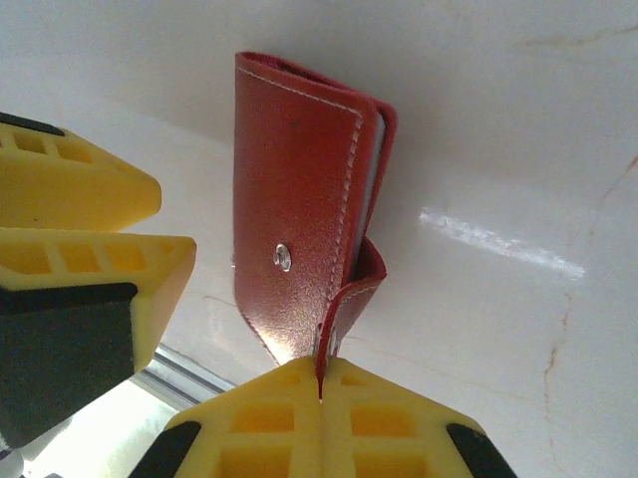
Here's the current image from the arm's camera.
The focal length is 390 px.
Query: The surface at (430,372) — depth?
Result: Close to 18cm.
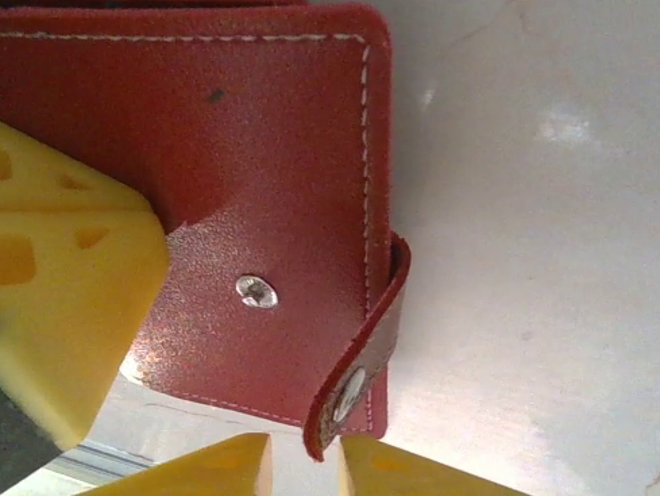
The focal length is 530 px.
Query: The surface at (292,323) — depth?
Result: Close to 11cm.
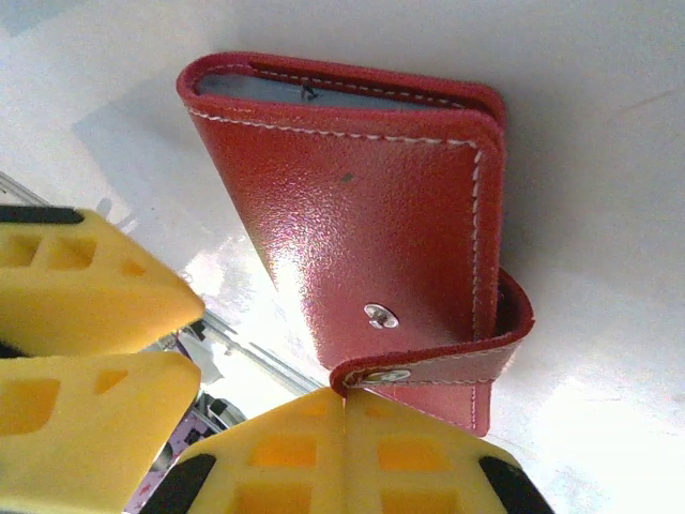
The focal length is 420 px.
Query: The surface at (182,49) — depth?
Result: Close to 11cm.
